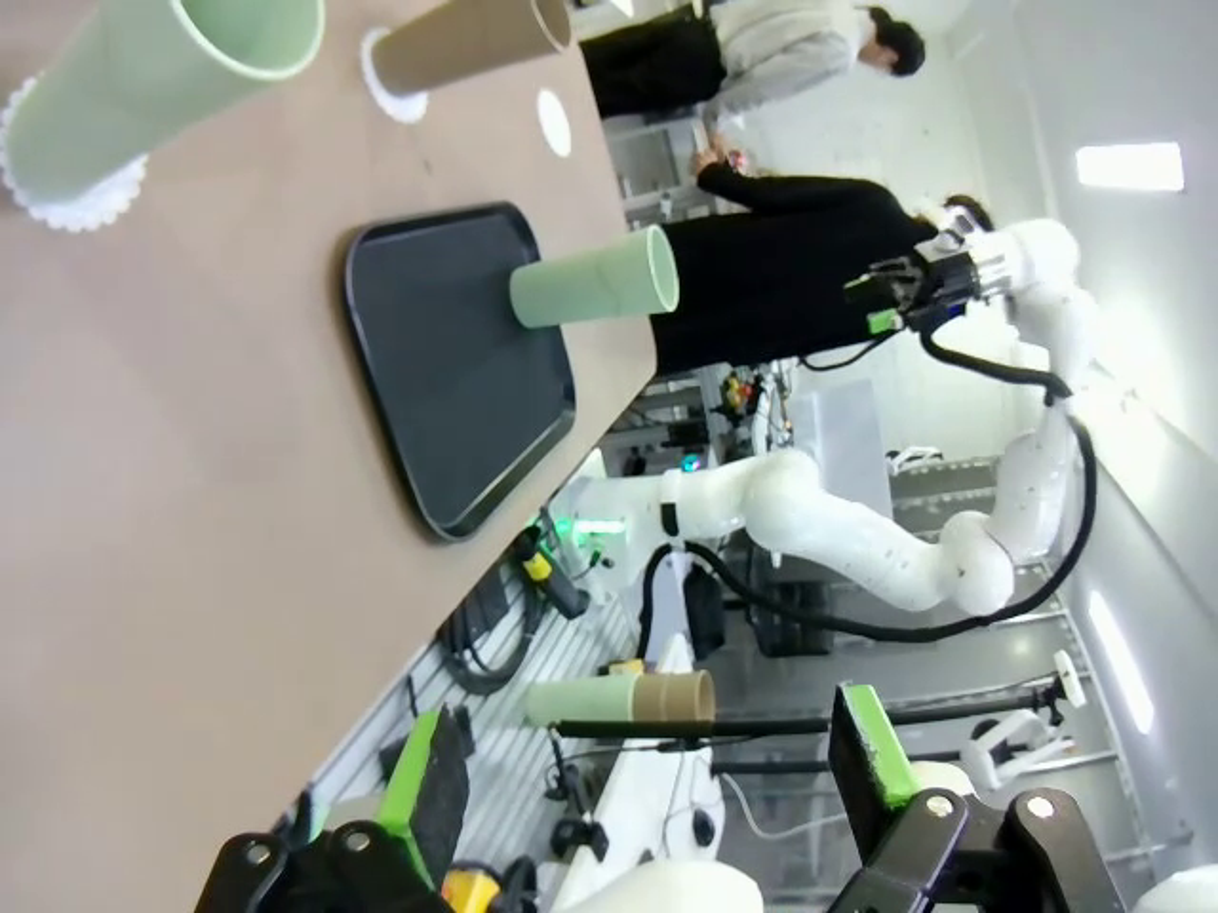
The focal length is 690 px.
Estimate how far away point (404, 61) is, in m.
0.49
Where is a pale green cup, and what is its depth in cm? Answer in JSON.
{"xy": [628, 276], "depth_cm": 64.2}
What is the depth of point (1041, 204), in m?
3.44
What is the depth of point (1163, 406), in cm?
246.4
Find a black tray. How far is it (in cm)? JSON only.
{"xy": [471, 388], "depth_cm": 61.4}
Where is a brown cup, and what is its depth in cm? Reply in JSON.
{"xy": [667, 699], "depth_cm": 83.7}
